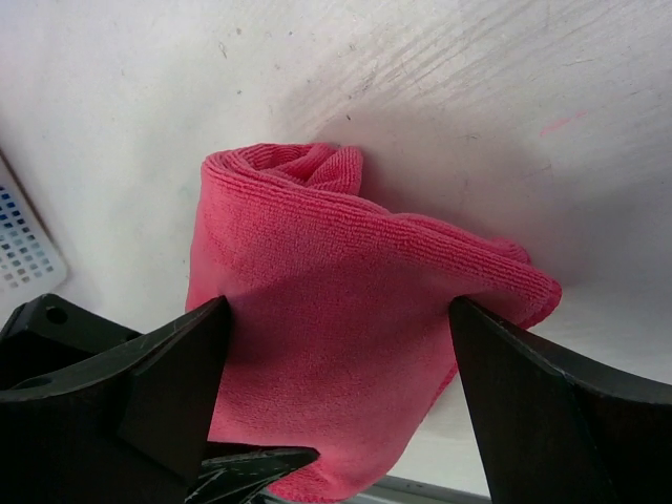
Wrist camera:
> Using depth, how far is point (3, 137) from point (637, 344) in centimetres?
Approximately 59.0 cm.
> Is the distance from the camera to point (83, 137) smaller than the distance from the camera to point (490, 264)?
No.
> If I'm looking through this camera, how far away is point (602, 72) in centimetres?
Approximately 11.3 cm.
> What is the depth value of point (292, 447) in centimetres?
Approximately 16.7 cm.
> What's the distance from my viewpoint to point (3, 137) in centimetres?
Approximately 44.9 cm.
